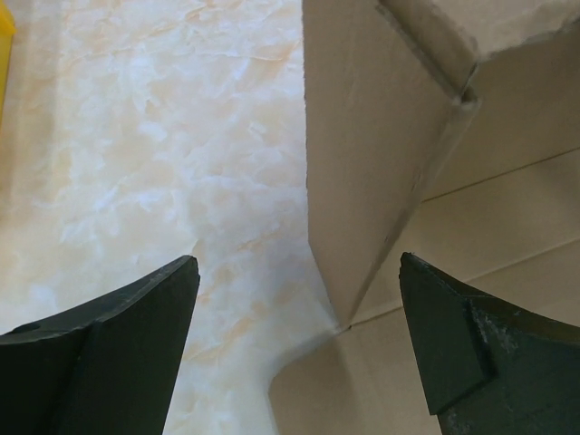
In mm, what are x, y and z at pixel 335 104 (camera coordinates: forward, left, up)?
(93, -11, 30)

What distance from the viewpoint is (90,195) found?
0.814 feet

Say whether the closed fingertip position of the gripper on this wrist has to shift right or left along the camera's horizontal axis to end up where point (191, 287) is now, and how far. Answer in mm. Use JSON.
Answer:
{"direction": "left", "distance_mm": 42}

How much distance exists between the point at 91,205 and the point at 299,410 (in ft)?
0.630

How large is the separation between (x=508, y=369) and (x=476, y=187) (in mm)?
199

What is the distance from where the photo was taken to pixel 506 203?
0.783 feet

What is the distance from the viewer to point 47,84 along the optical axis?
0.946ft

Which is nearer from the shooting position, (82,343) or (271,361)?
(82,343)

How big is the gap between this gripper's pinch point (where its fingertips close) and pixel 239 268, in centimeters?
8.5

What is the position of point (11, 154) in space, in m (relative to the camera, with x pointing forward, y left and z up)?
(0.263, 0.213, 0.048)

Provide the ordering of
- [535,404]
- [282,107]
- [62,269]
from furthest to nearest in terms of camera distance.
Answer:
[282,107] > [62,269] > [535,404]

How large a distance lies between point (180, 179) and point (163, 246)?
50 mm

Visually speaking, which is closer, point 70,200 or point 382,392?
point 382,392

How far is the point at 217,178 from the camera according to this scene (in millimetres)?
251

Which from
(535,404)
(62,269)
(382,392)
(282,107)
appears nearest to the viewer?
(535,404)

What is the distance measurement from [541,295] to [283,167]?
18.4cm

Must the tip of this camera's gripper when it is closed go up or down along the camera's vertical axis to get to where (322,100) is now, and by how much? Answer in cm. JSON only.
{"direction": "up", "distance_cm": 5.3}

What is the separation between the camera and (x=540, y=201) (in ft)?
0.783

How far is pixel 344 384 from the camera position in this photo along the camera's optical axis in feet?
0.651

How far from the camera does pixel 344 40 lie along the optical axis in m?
0.074

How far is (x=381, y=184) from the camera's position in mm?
81

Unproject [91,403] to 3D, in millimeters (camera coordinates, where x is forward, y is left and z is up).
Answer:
(74, 43, -39)

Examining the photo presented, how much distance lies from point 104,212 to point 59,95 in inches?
4.71

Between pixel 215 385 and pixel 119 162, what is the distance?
0.557ft

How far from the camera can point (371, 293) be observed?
218 millimetres

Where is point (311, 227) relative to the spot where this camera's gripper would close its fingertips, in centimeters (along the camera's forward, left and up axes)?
(5.1, -0.8, 1.4)

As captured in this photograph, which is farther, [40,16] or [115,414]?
[40,16]
